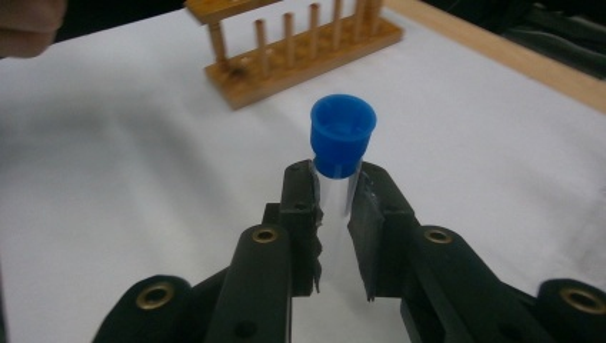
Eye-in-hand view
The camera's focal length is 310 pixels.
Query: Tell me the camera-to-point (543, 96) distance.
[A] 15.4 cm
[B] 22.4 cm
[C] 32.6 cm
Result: [C]
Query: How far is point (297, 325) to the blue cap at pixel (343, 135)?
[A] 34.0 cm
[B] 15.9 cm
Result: [B]
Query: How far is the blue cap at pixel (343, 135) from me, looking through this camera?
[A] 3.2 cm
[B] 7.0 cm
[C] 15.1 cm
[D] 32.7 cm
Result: [B]
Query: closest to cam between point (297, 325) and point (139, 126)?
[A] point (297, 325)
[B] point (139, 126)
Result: [A]
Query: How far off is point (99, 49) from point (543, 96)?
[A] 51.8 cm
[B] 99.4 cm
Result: [A]
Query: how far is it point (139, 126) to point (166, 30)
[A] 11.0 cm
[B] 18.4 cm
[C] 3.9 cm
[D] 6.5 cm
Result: [B]
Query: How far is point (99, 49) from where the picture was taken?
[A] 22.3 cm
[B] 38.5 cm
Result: [B]
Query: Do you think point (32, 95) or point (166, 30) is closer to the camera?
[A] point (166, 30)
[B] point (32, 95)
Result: [B]
